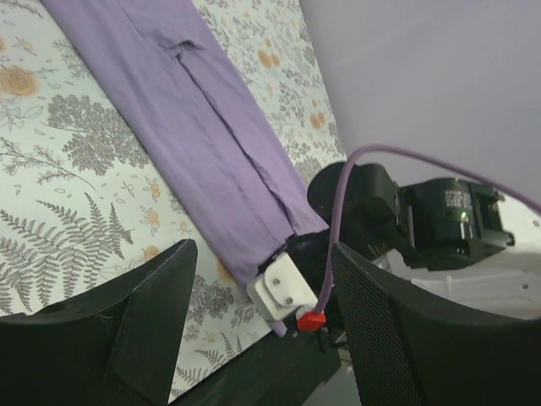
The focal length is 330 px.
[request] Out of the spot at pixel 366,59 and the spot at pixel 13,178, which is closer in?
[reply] the spot at pixel 13,178
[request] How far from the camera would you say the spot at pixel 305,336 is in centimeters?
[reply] approximately 53.8 cm
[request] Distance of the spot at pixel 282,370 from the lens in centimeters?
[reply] approximately 47.9 cm
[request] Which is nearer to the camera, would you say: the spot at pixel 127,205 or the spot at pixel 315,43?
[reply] the spot at pixel 127,205
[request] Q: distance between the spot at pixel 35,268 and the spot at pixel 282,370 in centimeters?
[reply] approximately 35.1 cm
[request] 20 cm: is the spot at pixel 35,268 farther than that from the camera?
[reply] yes
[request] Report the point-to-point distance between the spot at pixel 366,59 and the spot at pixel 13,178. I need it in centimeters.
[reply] approximately 77.9 cm
